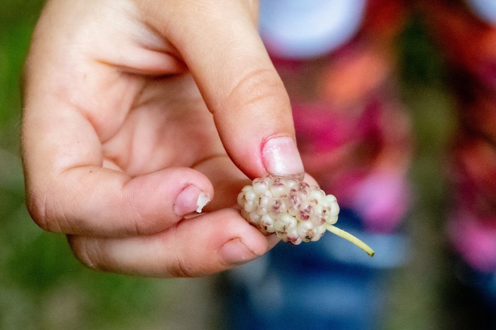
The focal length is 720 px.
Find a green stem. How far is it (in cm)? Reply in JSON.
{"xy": [350, 238], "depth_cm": 17.2}
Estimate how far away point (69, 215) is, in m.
0.184
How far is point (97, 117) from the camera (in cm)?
20.2
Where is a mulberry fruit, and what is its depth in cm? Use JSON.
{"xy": [292, 210], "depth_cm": 16.9}
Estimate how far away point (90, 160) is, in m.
0.189
